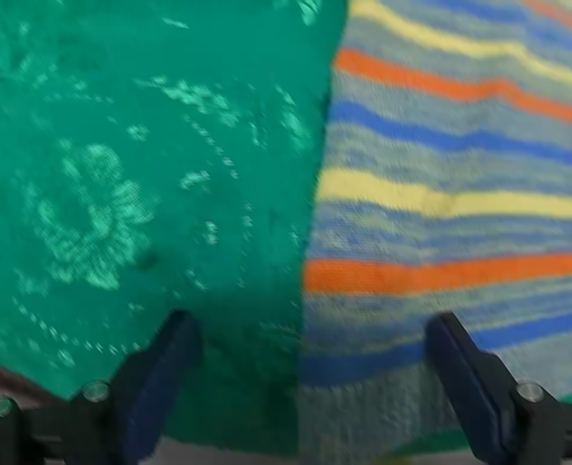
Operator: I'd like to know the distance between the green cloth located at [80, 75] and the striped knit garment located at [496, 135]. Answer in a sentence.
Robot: Measured point to point, the green cloth located at [80, 75] and the striped knit garment located at [496, 135] are 18.0cm apart.
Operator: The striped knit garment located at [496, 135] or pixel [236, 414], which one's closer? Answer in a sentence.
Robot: In this photo, of pixel [236, 414] and the striped knit garment located at [496, 135], the one closer to the camera is pixel [236, 414].
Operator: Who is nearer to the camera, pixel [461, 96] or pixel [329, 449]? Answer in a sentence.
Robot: In the depth comparison of pixel [461, 96] and pixel [329, 449], the closer one is pixel [329, 449].
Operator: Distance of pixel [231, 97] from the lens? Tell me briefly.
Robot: The camera sees pixel [231, 97] at a depth of 13.0cm.
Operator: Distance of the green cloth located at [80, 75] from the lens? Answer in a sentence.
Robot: The camera is separated from the green cloth located at [80, 75] by 12.5cm.
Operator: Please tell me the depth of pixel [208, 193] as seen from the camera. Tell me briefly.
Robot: From the lens, pixel [208, 193] is about 12.1cm away.
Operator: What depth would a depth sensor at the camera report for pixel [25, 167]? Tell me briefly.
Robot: In camera coordinates, pixel [25, 167] has a depth of 11.5cm.
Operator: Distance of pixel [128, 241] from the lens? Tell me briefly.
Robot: The depth of pixel [128, 241] is 11.5cm.
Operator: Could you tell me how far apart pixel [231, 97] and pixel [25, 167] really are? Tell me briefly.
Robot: A string stretched from pixel [231, 97] to pixel [25, 167] would measure 8.7cm.
